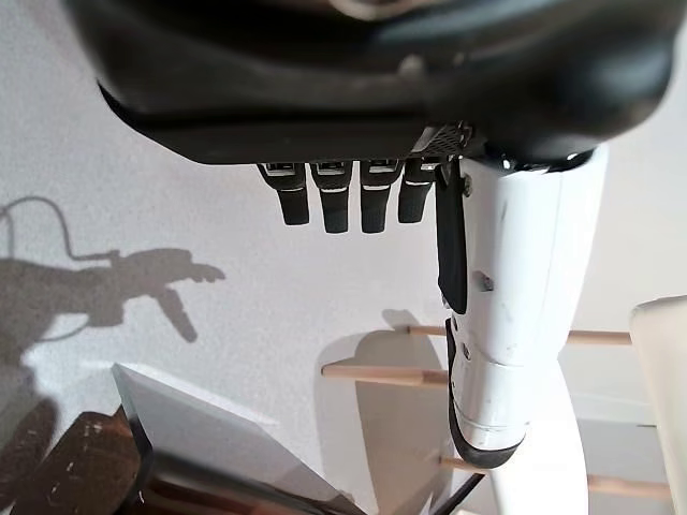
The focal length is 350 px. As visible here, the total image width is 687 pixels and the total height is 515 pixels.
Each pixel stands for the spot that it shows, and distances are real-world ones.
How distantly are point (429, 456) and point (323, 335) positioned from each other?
0.466 metres

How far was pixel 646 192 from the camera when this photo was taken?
1.098 meters

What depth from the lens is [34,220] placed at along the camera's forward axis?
496mm

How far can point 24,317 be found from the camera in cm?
46.3

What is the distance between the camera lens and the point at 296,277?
79.1 cm

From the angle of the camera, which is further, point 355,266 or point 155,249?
point 355,266

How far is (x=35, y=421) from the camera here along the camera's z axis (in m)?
0.445

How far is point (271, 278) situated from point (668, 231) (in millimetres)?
1250

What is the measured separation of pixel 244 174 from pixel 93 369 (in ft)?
1.486

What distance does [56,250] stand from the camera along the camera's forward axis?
50.4cm

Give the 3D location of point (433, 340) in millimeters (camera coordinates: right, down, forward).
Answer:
(250, 275, 1082)

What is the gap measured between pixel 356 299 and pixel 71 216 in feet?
1.984

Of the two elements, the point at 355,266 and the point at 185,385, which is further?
the point at 355,266

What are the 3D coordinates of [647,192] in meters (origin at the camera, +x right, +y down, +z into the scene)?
(0.934, -0.190, 1.098)

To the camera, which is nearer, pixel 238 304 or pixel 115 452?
pixel 115 452

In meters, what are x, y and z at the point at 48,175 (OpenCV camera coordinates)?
(-0.456, -0.116, 0.522)

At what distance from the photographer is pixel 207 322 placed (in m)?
0.625

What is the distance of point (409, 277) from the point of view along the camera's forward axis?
108.6 cm

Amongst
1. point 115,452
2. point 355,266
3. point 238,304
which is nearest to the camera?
point 115,452

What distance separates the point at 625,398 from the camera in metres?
1.204

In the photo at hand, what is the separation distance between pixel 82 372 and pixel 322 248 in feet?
1.710

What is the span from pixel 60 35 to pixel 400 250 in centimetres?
89.8

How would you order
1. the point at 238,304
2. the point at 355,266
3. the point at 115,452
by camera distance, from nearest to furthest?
the point at 115,452 < the point at 238,304 < the point at 355,266
